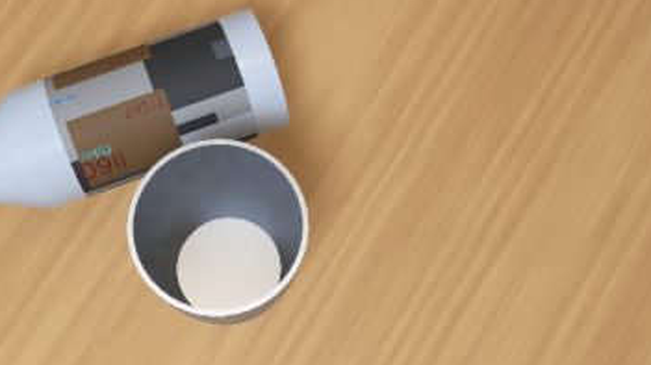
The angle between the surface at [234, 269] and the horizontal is 0°.
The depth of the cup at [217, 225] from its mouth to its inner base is 8.5 centimetres.
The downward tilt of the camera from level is 74°.
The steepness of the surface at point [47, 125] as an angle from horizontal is 4°.
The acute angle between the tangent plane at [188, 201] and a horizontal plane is 83°.
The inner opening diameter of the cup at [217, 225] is 6.4 centimetres.
